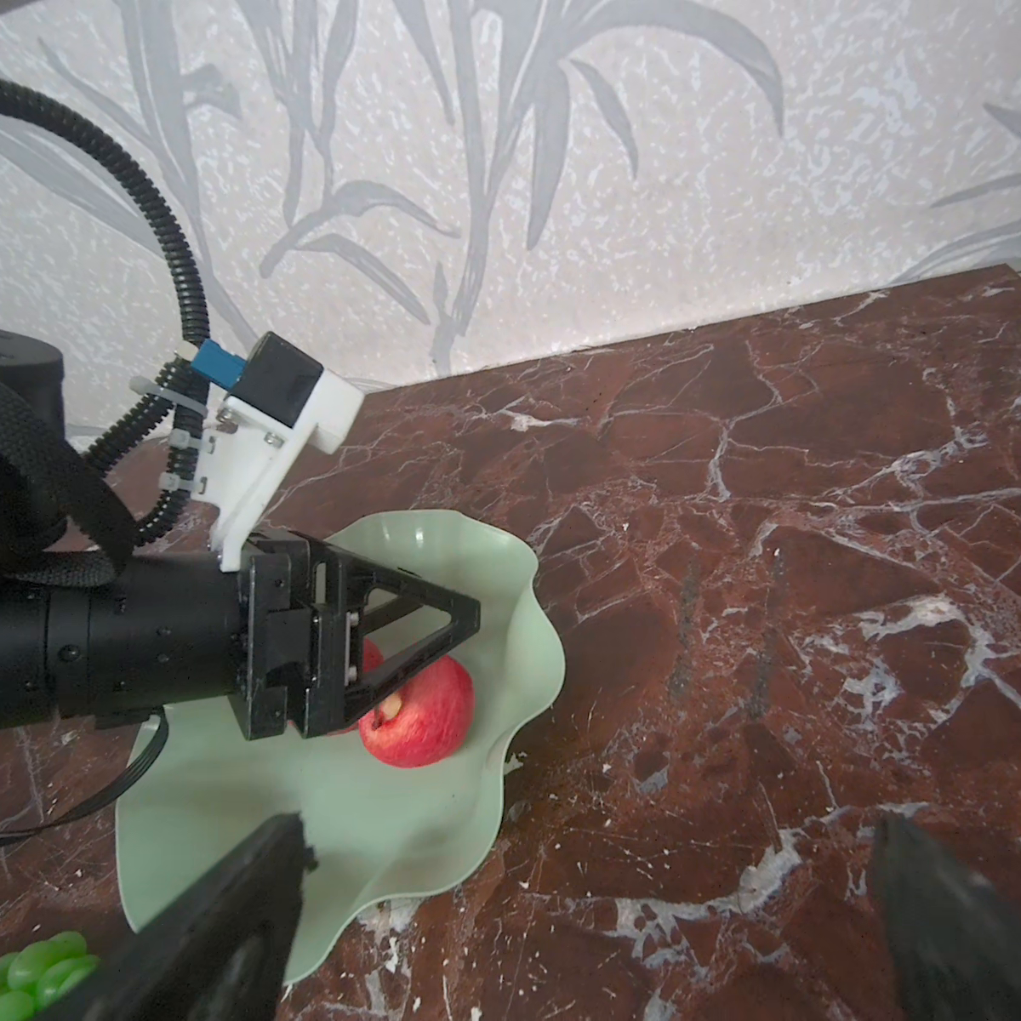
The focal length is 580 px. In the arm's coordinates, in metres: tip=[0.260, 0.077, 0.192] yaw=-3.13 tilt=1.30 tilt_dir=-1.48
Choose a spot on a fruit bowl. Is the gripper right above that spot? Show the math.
Fruit bowl: pixel (401, 827)
Where the gripper would land: below the image
Gap right in the image ≈ -0.138 m
Gap up in the image ≈ 0.079 m
Image right, in the arm's axes = (cos(yaw), sin(yaw)) = (cos(-3.13), sin(-3.13)) = (-1.000, -0.012)
Image up, in the arm's axes = (-sin(yaw), cos(yaw)) = (0.012, -1.000)
Move = gap right · image right + gap up · image up = -0.138 · (-1.000, -0.012) + 0.079 · (0.012, -1.000) = (0.139, -0.077) m
Goal = tip + move = (0.260, 0.077) + (0.139, -0.077) = (0.399, 0.000) m
Distance to move = √(0.139² + (-0.077)²) = 0.159 m
Lined up (within 0.02 m)? 0.159 ≥ 0.02, so no
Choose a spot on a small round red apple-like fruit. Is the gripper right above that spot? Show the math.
Small round red apple-like fruit: pixel (412, 732)
Where the gripper would land: below the image
Gap right in the image ≈ -0.114 m
Gap up in the image ≈ 0.100 m
Image right, in the arm's axes = (cos(yaw), sin(yaw)) = (cos(-3.13), sin(-3.13)) = (-1.000, -0.012)
Image up, in the arm's axes = (-sin(yaw), cos(yaw)) = (0.012, -1.000)
Move = gap right · image right + gap up · image up = -0.114 · (-1.000, -0.012) + 0.100 · (0.012, -1.000) = (0.115, -0.099) m
Goal = tip + move = (0.260, 0.077) + (0.115, -0.099) = (0.375, -0.022) m
Distance to move = √(0.115² + (-0.099)²) = 0.152 m
Lined up (within 0.02 m)? 0.152 ≥ 0.02, so no
